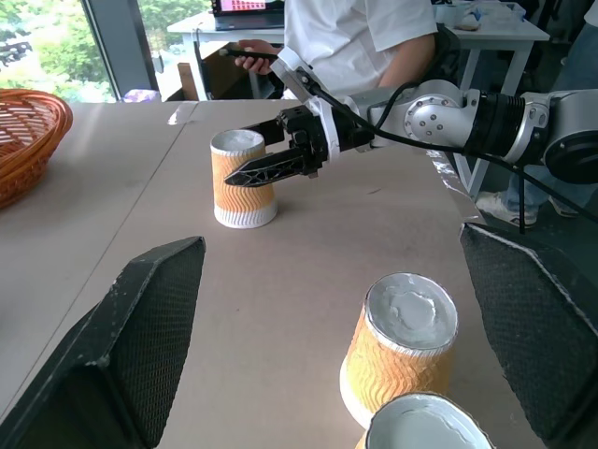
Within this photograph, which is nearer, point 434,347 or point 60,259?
point 434,347

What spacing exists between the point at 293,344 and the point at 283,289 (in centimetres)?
5.5

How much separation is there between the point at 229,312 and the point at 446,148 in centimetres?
24.8

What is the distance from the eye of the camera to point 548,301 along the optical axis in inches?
2.62

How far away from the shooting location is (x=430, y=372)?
0.635 ft

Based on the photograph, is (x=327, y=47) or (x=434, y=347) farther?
(x=327, y=47)

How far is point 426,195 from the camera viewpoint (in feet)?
1.377

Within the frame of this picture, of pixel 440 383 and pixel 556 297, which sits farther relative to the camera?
pixel 440 383

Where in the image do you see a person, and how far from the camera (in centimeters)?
[356, 36], 83.3 centimeters

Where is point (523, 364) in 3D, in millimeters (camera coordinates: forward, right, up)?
(75, 46, -28)

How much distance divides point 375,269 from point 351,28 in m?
0.695

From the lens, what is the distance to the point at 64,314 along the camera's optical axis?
30.5 cm

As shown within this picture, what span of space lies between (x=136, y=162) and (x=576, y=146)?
0.491 metres

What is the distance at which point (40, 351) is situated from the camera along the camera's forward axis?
27.8cm

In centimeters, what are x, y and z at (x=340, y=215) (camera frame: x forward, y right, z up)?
(39.6, 4.5, 1.3)

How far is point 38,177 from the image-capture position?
1.506ft

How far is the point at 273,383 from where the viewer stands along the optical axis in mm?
255

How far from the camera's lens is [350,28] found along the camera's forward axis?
2.712ft
